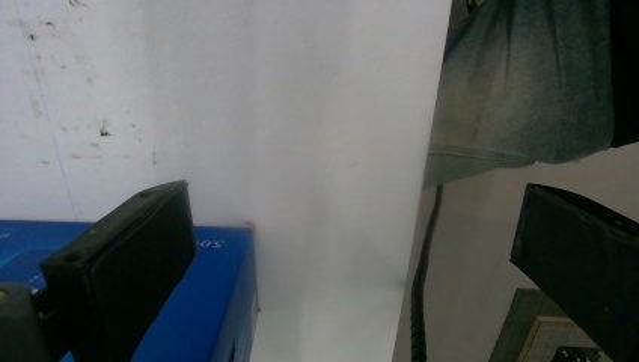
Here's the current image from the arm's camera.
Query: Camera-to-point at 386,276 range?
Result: 30.8 centimeters from the camera.
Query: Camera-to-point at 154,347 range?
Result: 16.9 centimeters from the camera.
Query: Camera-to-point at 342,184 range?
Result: 27.3 centimeters from the camera.
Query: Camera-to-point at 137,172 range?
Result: 26.5 centimeters from the camera.
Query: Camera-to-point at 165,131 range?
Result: 25.3 centimeters from the camera.
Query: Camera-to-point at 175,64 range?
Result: 23.6 centimeters from the camera.
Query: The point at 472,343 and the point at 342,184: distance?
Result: Approximately 122.2 centimeters.
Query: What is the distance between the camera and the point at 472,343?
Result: That's 119.4 centimeters.
